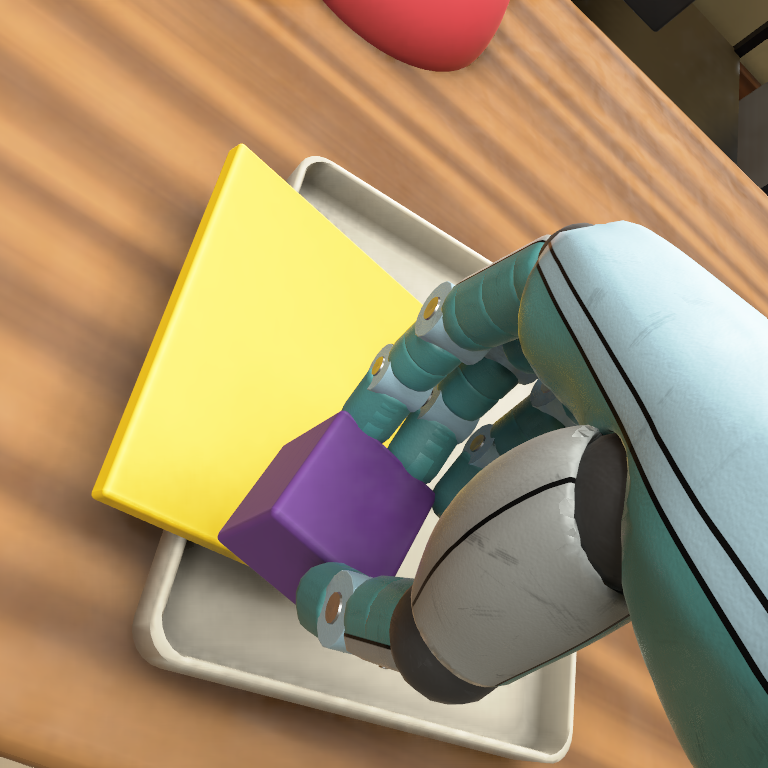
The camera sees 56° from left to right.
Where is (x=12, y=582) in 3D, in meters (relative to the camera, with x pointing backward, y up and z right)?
(-0.248, -0.068, -0.127)

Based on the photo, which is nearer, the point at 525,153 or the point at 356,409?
the point at 356,409

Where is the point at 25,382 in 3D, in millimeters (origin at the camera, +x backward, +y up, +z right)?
(-272, 1, -134)

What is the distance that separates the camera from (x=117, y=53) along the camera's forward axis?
1.125 ft

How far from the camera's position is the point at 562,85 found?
56.4 centimetres

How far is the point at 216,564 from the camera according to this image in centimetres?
28.5

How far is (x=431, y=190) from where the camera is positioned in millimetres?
437

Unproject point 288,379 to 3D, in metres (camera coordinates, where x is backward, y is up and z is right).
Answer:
(-0.297, 0.002, -0.039)

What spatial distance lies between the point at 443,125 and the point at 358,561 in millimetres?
352

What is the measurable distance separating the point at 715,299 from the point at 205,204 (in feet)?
0.919

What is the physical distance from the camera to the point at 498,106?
506mm

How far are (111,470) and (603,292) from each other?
0.572ft

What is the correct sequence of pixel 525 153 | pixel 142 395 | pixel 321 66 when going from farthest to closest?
pixel 525 153
pixel 321 66
pixel 142 395

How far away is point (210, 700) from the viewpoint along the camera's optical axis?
0.890 feet

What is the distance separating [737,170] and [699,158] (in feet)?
0.214

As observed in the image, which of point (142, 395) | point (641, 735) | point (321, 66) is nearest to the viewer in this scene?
point (142, 395)

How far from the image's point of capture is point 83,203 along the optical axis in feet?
1.011

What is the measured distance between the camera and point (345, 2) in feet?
1.421

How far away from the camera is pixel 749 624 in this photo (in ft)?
0.231

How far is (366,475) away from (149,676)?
0.132 meters

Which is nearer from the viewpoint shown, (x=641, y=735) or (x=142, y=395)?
(x=142, y=395)

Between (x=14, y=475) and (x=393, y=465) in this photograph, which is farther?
(x=14, y=475)

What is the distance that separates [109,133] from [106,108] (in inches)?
0.52
